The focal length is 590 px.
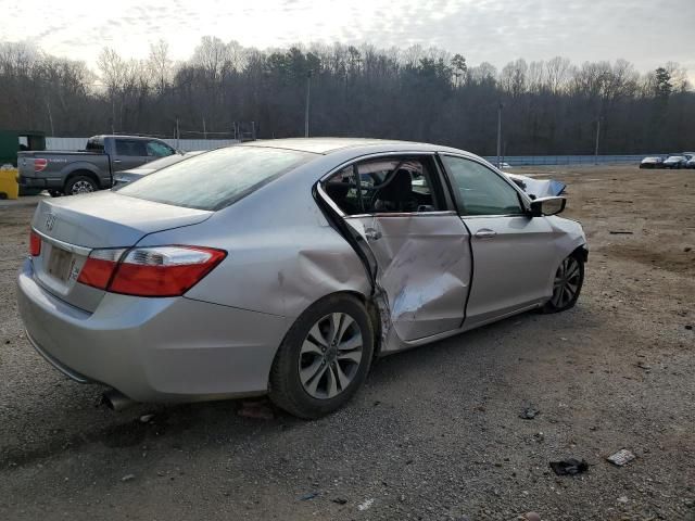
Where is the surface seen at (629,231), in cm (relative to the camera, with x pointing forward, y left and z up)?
(1159, -555, 57)

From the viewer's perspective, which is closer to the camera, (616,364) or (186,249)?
(186,249)

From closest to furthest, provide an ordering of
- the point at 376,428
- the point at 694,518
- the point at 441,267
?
1. the point at 694,518
2. the point at 376,428
3. the point at 441,267

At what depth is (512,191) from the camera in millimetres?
4812

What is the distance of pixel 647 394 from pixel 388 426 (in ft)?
5.87

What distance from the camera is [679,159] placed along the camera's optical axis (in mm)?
63562

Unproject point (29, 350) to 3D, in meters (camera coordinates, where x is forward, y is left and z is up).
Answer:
(4.33, 2.34, -0.66)

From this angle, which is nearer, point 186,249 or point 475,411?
point 186,249

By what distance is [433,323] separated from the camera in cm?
403

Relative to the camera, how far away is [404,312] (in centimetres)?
380

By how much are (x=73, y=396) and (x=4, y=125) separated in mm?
80883

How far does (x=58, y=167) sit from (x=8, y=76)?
76620 millimetres

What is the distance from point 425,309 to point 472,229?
71 centimetres

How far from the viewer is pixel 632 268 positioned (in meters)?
7.82

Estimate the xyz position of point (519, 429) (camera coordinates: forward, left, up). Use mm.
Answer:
(3344, -978, -959)

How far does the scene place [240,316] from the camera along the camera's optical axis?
2.86 metres

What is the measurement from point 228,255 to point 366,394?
1442 mm

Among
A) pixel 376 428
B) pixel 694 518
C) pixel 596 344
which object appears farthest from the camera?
pixel 596 344

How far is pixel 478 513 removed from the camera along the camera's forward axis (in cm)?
260

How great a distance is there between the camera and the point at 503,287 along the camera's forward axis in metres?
4.54

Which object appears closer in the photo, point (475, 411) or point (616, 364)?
point (475, 411)

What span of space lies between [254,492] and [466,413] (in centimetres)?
141

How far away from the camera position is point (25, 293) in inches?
127
